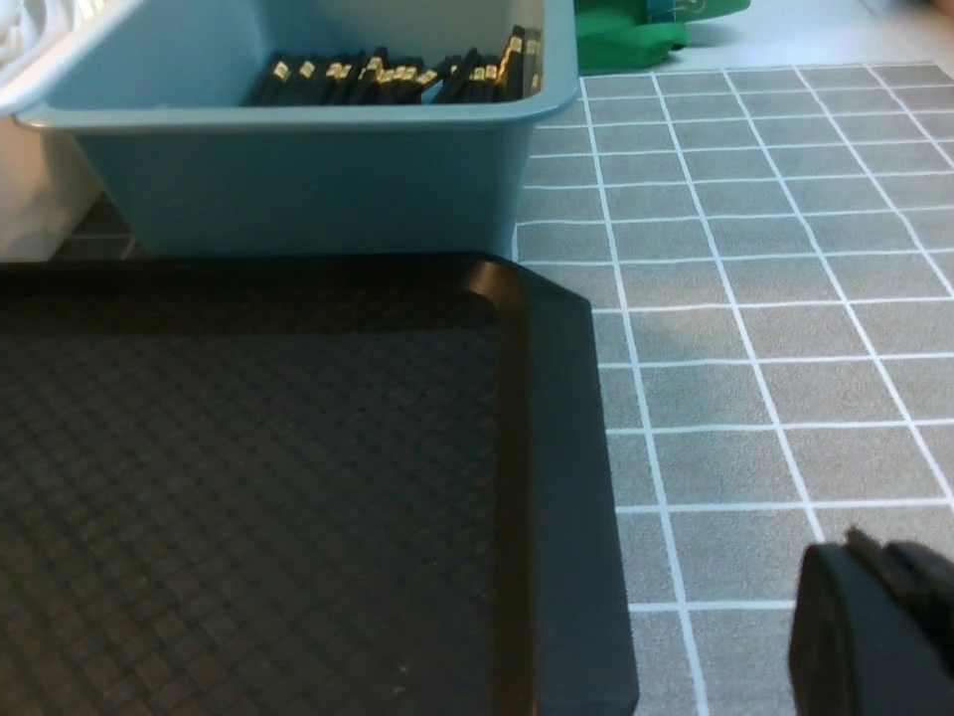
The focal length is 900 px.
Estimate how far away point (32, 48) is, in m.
0.392
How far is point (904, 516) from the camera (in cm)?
27.8
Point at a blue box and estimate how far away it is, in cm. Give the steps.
Position in the image: (307, 184)
Edges: (40, 129), (532, 129)
Apparent size = 532 − 40 = 492 px
Physical size ≈ 18.8 cm
Depth = focal length × physical size ÷ apparent size = 900 × 18.8 ÷ 492 = 34.4 cm
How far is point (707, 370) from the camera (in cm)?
33.4
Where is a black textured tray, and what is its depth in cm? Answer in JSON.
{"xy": [180, 476], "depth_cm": 30.3}
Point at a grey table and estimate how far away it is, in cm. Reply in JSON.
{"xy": [825, 329], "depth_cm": 35.0}
